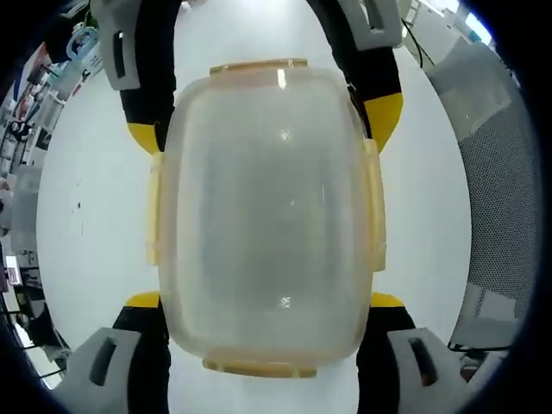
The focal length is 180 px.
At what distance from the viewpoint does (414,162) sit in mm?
138

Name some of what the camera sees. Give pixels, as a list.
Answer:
- pale yellow latches [373,207]
- container [266,216]
- white table [86,216]

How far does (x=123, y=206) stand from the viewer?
0.165 meters

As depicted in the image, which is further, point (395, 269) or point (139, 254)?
point (139, 254)

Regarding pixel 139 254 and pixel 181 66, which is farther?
pixel 181 66

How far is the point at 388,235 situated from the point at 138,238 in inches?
9.69

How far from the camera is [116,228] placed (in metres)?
0.163

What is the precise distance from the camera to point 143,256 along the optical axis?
6.09 inches

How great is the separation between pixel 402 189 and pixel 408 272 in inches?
3.08

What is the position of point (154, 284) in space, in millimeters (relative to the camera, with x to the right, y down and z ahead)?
(-121, 78, 150)

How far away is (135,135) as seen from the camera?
7.9cm

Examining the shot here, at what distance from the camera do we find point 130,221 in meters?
0.161

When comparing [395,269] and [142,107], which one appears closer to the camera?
[142,107]

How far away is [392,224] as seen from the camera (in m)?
0.134

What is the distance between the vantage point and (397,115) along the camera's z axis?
6.1cm

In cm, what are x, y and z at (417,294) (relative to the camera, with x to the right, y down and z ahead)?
(14.3, 8.4, 12.2)

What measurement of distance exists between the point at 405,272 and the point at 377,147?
0.404 feet

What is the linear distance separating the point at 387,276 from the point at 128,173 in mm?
298
